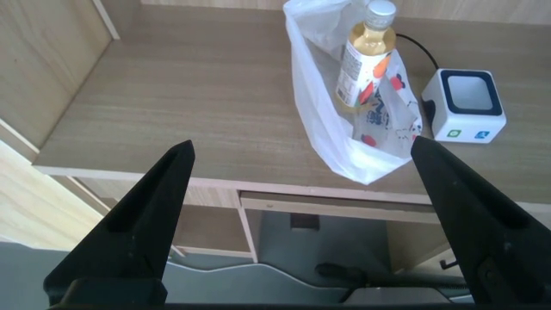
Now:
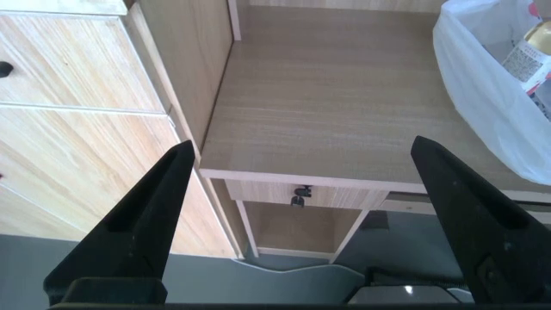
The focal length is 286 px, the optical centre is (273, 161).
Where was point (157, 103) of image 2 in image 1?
out of view
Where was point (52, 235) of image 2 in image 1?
out of view
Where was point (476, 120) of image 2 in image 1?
[305, 119]
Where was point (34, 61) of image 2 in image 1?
out of view
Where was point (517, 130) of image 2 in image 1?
[324, 128]
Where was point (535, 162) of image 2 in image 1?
[338, 159]
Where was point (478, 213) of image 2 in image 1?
on the gripper
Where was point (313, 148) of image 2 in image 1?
[152, 146]
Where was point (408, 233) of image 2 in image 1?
[337, 233]
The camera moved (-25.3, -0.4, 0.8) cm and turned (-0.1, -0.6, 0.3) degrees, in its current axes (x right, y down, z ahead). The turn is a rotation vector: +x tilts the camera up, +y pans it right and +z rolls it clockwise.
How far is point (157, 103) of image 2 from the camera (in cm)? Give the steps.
Match in image 1: out of view, so can't triangulate
Estimated depth ≈ 33.4 cm
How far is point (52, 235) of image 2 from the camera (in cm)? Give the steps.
Match in image 1: out of view, so can't triangulate
Estimated depth ≈ 103.2 cm
